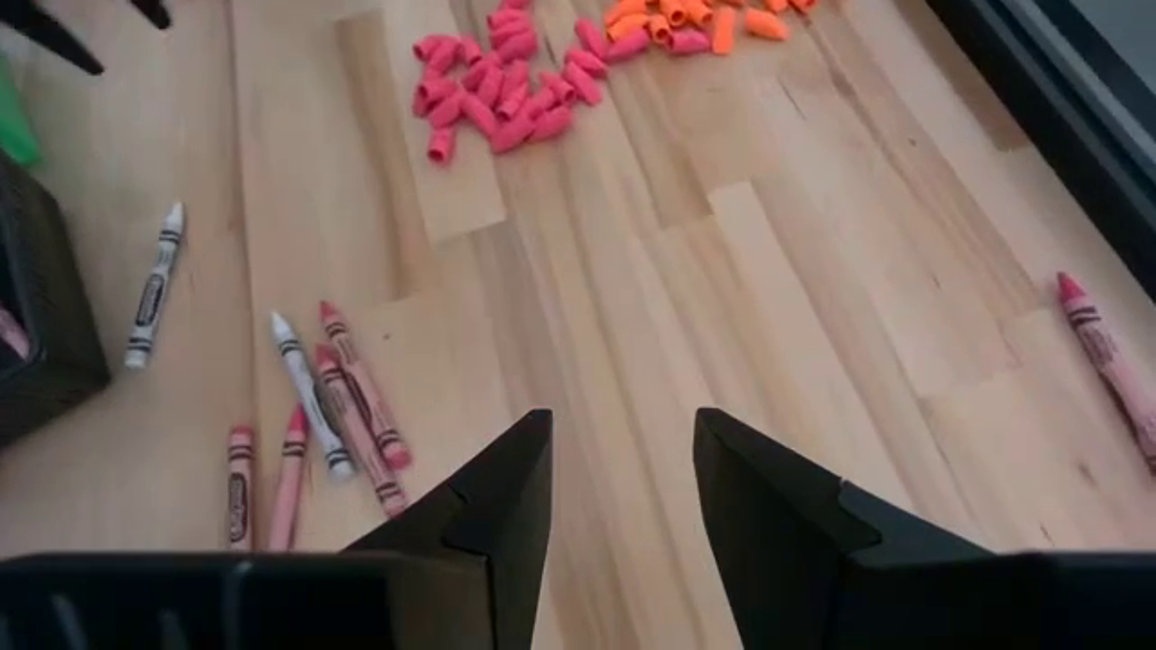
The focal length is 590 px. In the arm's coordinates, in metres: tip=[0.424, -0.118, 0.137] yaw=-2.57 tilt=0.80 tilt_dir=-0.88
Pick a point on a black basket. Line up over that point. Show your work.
Black basket: pixel (49, 380)
Going straight down, the gripper lands at: (639, 520)
Error right in the picture ≈ -0.255 m
Error up in the picture ≈ 0.056 m
Picture right, in the arm's axes = (cos(yaw), sin(yaw)) = (cos(-2.57), sin(-2.57)) = (-0.841, -0.541)
Picture up, in the arm's axes = (-sin(yaw), cos(yaw)) = (0.541, -0.841)
Move = error right * picture right + error up * picture up = -0.255 * (-0.841, -0.541) + 0.056 * (0.541, -0.841) = (0.245, 0.091) m
Goal = tip + move = (0.424, -0.118) + (0.245, 0.091) = (0.669, -0.027) m
Length of the move = sqrt(0.245^2 + 0.091^2) = 0.261 m
Lined up to begin with (within 0.02 m)? 0.261 >= 0.02, so no
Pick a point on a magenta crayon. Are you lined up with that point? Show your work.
Magenta crayon: pixel (282, 524)
Going straight down, the gripper lands at: (639, 520)
Error right in the picture ≈ -0.148 m
Error up in the picture ≈ -0.002 m
Picture right, in the arm's axes = (cos(yaw), sin(yaw)) = (cos(-2.57), sin(-2.57)) = (-0.841, -0.541)
Picture up, in the arm's axes = (-sin(yaw), cos(yaw)) = (0.541, -0.841)
Move = error right * picture right + error up * picture up = -0.148 * (-0.841, -0.541) + (-0.002) * (0.541, -0.841) = (0.123, 0.082) m
Goal = tip + move = (0.424, -0.118) + (0.123, 0.082) = (0.547, -0.036) m
Length of the move = sqrt(0.123^2 + 0.082^2) = 0.148 m
Lined up (within 0.02 m)? 0.148 >= 0.02, so no
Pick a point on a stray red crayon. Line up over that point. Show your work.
Stray red crayon: pixel (1081, 313)
Going straight down, the gripper lands at: (639, 520)
Error right in the picture ≈ 0.188 m
Error up in the picture ≈ 0.079 m
Picture right, in the arm's axes = (cos(yaw), sin(yaw)) = (cos(-2.57), sin(-2.57)) = (-0.841, -0.541)
Picture up, in the arm's axes = (-sin(yaw), cos(yaw)) = (0.541, -0.841)
Move = error right * picture right + error up * picture up = 0.188 * (-0.841, -0.541) + 0.079 * (0.541, -0.841) = (-0.115, -0.168) m
Goal = tip + move = (0.424, -0.118) + (-0.115, -0.168) = (0.309, -0.286) m
Length of the move = sqrt((-0.115)^2 + (-0.168)^2) = 0.204 m
Lined up to begin with (within 0.02 m)? 0.204 >= 0.02, so no
